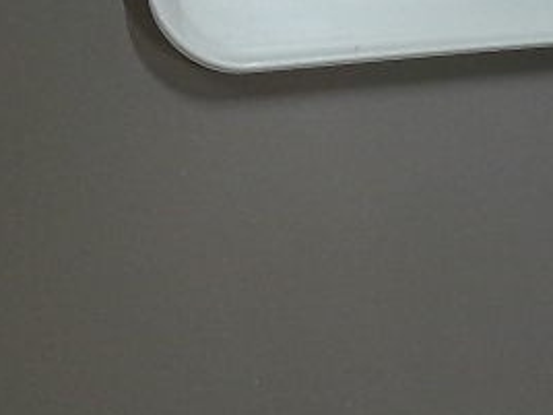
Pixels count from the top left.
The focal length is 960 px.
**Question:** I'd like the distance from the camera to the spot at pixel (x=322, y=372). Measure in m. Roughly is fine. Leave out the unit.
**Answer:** 0.37

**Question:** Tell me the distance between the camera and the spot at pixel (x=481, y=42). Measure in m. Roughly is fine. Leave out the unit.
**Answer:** 0.42

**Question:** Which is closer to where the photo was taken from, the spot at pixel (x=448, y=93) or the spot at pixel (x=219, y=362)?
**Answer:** spot at pixel (x=219, y=362)

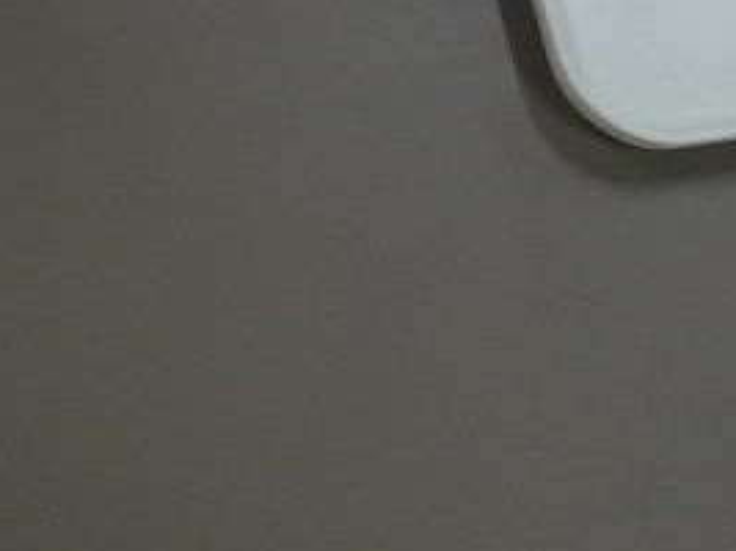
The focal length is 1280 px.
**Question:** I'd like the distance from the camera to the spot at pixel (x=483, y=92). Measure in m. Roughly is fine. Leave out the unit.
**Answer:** 0.39

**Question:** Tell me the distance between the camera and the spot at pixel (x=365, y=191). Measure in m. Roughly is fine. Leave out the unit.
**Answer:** 0.37

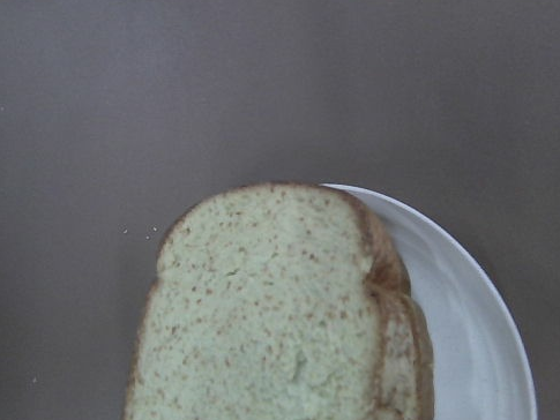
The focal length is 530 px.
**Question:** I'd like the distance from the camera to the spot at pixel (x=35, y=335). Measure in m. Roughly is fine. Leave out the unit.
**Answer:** 0.43

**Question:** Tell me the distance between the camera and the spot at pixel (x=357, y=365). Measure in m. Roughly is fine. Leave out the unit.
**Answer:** 0.14

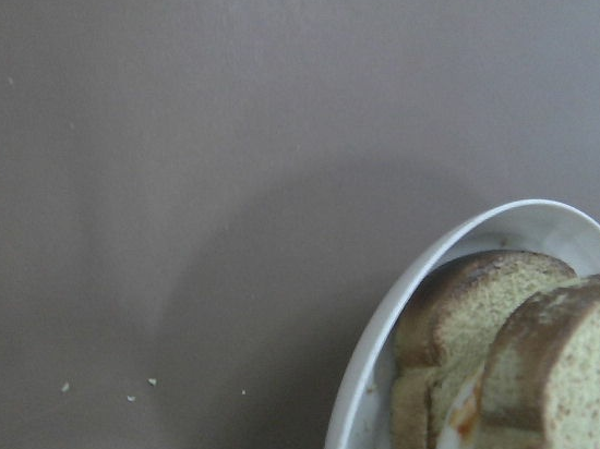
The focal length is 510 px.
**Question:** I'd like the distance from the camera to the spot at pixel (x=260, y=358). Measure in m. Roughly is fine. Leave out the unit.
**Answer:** 0.18

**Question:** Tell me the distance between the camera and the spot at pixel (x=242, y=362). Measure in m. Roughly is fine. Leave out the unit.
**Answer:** 0.18

